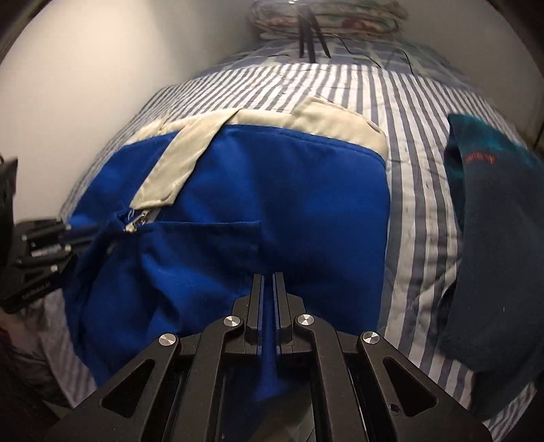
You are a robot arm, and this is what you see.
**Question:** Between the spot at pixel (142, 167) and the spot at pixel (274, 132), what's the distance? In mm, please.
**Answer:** 139 mm

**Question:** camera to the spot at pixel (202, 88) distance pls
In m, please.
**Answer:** 0.401 m

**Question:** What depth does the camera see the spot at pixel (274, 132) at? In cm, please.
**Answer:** 15.8 cm

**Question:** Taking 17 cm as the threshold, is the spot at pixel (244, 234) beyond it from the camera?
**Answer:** no

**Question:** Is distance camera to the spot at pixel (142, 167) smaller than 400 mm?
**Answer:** yes

